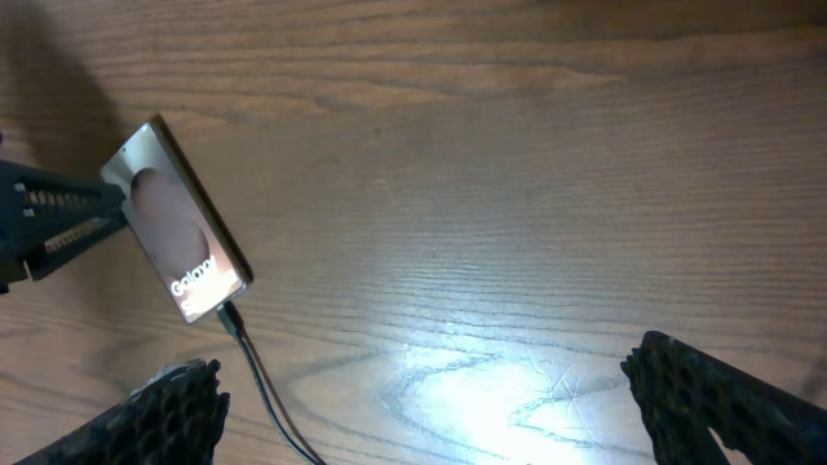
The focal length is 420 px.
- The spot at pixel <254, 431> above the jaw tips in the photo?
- No.
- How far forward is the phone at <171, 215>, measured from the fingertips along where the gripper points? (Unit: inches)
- Around 9.8 in to go.
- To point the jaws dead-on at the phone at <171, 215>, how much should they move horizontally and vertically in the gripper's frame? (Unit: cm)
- It's 20.1 cm to the left and 6.2 cm down in the gripper's frame.
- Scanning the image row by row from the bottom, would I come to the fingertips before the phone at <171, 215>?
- Yes.
